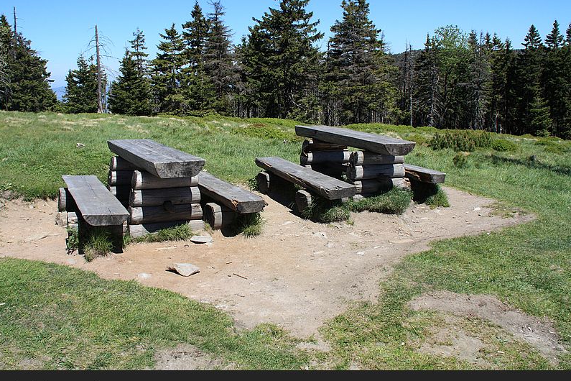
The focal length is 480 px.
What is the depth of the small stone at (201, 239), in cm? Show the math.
Edges: (189, 239), (212, 239)
Physical span ~ 33.3 cm
Span in pixels = 212 - 189 = 23 px
Distance = focal length * physical span / span in pixels = 480 * 33.3 / 23 = 695.0 cm
